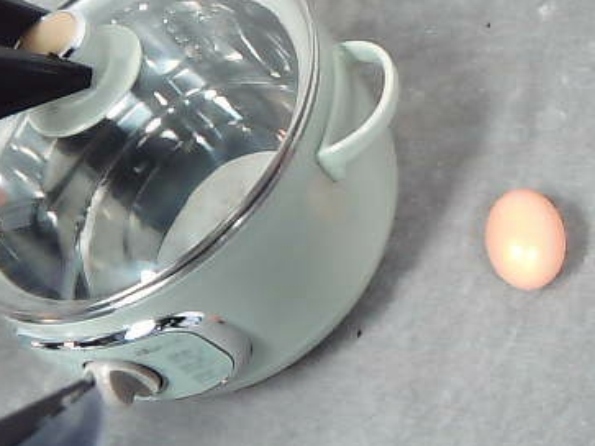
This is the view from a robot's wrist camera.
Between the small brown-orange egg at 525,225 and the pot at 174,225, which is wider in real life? The pot.
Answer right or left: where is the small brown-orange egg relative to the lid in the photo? Right.
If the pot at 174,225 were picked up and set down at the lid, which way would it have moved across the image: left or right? Left.
